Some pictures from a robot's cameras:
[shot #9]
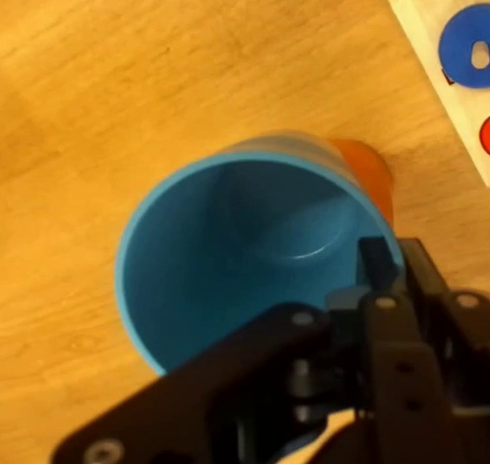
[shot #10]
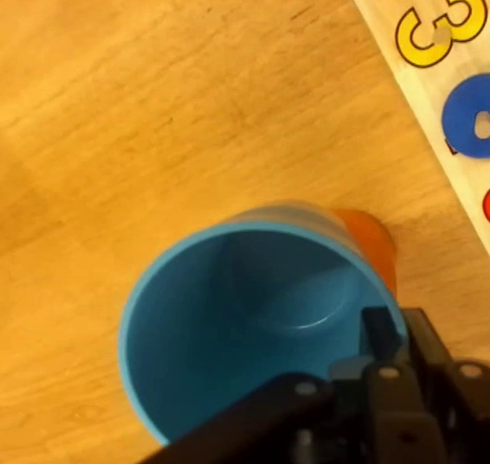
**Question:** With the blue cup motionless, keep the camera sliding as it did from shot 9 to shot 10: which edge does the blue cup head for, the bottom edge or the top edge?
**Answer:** The bottom edge

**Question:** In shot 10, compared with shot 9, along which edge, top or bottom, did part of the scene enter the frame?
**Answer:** Top

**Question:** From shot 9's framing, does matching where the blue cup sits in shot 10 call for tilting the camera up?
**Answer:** Yes

